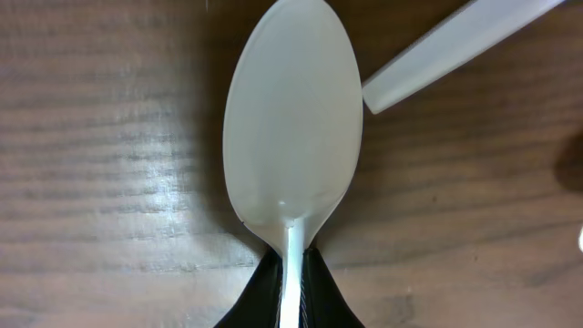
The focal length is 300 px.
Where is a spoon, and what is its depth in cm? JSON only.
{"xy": [292, 132], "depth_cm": 7.6}
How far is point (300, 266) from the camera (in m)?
0.088
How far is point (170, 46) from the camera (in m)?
0.069
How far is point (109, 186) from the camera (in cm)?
8.3
